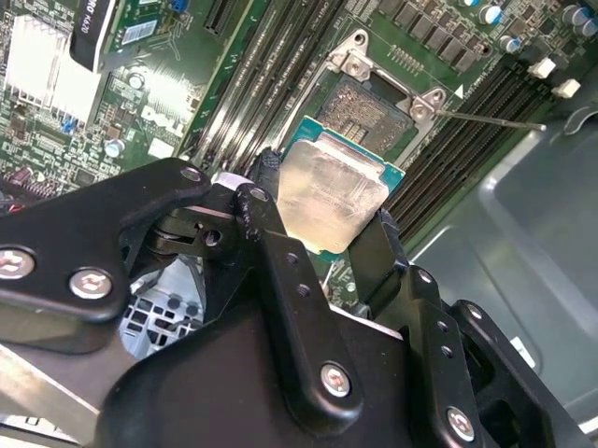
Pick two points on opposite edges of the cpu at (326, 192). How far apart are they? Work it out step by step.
Physical size: about 4.2 cm
Edges: (279, 166), (371, 218)
Size in pixels = sqrt((371 - 279)^2 + (218 - 166)^2) = 106 px
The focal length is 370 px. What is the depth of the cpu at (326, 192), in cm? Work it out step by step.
Depth = focal length * physical size / size in pixels = 370 * 4.2 / 106 = 14.7 cm
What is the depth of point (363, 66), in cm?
19.7
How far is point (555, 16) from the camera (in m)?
0.189
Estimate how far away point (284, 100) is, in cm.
21.1
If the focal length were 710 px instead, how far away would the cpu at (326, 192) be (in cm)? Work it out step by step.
Depth = focal length * physical size / size in pixels = 710 * 4.2 / 106 = 28.1 cm
